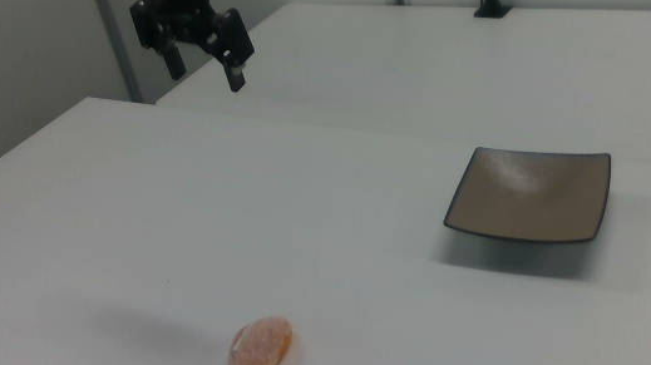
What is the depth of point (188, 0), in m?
0.822
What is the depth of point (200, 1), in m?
0.832
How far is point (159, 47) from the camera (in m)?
0.912
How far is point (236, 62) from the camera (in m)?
0.859
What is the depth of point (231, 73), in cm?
88.6
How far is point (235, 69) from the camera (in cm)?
88.0
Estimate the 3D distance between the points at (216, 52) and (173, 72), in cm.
9.7
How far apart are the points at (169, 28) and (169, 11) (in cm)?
4.4
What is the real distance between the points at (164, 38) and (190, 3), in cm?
8.0
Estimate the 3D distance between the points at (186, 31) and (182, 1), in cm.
4.5
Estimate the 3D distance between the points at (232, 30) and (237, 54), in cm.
2.8
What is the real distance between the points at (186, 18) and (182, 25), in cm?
1.5
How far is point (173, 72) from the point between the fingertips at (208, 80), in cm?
4.6
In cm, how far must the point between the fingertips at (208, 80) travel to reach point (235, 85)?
5.1
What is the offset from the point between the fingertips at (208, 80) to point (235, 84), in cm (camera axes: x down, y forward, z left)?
0.8, -3.4, -3.7
